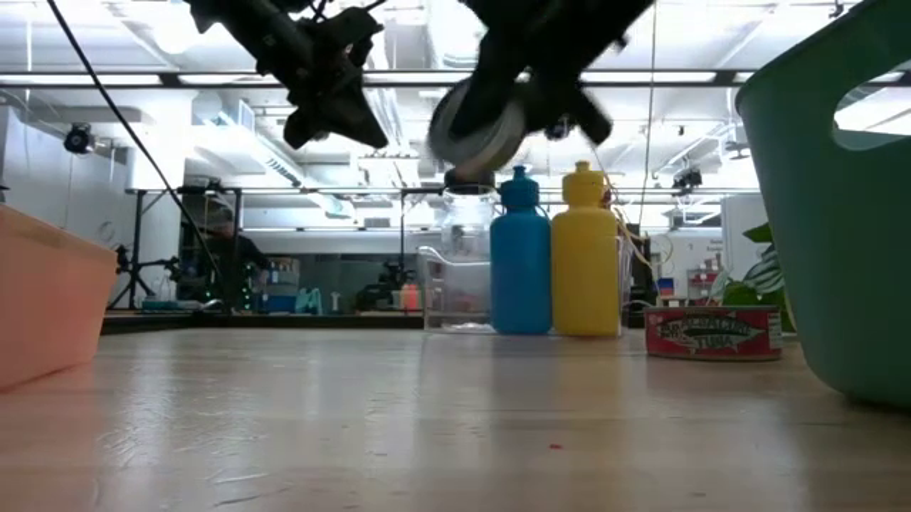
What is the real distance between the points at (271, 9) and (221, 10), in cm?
4.6
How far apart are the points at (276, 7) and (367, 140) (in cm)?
14.9
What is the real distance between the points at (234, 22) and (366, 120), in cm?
15.0
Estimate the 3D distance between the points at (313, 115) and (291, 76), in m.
0.047
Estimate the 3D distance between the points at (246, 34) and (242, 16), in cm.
1.6
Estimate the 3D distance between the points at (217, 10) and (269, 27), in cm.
5.3
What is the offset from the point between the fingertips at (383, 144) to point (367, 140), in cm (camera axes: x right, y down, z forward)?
-1.5, -0.2, -0.9
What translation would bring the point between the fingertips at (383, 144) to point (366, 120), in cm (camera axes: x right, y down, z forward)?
-1.5, -2.1, -1.6
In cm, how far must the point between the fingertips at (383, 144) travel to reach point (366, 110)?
3.9
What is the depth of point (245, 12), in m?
0.439
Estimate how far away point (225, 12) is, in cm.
44.1
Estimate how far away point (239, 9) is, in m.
0.438
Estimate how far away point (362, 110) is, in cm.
48.0
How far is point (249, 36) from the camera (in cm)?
44.7
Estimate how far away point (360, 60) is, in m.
0.527
